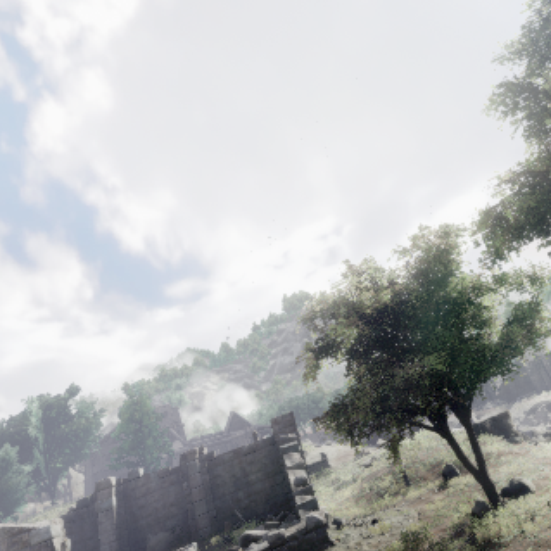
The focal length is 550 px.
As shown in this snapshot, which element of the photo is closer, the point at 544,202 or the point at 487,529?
the point at 544,202

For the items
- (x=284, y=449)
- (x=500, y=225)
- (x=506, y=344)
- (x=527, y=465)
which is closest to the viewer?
(x=500, y=225)

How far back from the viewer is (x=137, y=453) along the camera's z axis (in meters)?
48.1

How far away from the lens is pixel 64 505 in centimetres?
4279

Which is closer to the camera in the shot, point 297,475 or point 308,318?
point 308,318

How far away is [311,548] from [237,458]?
1062 cm

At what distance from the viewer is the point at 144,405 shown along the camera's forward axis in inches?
1946

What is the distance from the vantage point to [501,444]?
27.6m

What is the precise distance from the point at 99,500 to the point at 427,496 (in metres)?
16.0

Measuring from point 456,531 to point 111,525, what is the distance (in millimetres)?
18158

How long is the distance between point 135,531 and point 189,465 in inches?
148

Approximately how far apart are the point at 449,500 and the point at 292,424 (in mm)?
10774

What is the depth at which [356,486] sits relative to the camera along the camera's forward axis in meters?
33.4

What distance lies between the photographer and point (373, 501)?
88.4ft

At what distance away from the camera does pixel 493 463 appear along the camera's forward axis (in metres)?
26.4

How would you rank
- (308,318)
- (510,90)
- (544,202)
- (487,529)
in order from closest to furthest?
(544,202), (510,90), (487,529), (308,318)

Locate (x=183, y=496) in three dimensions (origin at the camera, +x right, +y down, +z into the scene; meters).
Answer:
(-4.39, 10.81, 31.26)

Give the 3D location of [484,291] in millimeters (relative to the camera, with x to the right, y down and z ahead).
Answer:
(7174, 423, 18578)

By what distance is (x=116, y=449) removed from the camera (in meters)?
47.2

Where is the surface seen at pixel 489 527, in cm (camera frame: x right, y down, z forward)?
(604, 678, 1633)

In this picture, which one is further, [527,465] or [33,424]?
[33,424]

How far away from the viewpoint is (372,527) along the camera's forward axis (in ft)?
70.7

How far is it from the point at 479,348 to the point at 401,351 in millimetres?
2681
